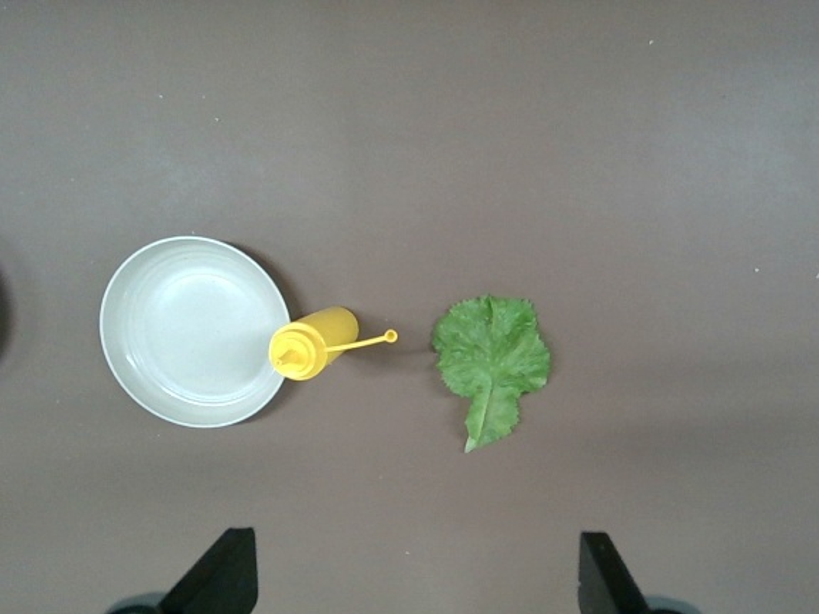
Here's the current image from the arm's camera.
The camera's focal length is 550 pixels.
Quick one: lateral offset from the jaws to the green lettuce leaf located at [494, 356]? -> Right by 5.1cm.
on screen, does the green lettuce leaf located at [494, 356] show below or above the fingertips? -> Above.
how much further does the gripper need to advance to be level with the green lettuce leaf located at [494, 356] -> 40.9cm.
